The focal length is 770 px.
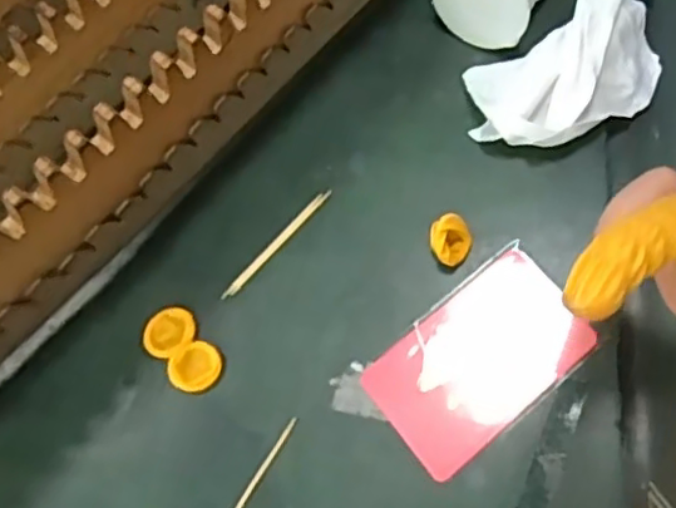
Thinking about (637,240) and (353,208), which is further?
(353,208)

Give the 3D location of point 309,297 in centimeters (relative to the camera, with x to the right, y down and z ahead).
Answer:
(-1.1, 1.8, 34.3)

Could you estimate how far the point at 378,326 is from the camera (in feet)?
1.10

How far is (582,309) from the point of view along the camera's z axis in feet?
0.62

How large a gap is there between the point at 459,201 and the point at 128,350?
15.3 centimetres

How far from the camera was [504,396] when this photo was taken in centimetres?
31.2

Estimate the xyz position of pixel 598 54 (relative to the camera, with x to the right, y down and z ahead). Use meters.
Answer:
(0.120, -0.092, 0.337)

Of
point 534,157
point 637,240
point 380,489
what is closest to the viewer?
point 637,240

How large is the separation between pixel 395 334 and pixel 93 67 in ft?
0.57

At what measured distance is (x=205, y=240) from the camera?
36.0cm

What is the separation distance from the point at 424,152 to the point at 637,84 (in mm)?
110

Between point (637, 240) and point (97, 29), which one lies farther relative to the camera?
point (97, 29)

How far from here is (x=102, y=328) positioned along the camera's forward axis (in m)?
0.35

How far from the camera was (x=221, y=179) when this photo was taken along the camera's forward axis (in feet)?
1.22

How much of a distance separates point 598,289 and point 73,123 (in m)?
0.25

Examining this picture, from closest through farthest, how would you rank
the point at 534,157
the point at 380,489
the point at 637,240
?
the point at 637,240 < the point at 380,489 < the point at 534,157

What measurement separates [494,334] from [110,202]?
16.2cm

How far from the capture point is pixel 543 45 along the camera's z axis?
0.35 meters

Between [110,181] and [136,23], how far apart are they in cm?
7.9

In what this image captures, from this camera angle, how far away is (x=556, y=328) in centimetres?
31.3

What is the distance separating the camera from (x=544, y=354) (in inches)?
12.26

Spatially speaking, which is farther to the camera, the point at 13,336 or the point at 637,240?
the point at 13,336

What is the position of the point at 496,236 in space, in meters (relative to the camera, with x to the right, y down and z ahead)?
(0.070, -0.008, 0.335)
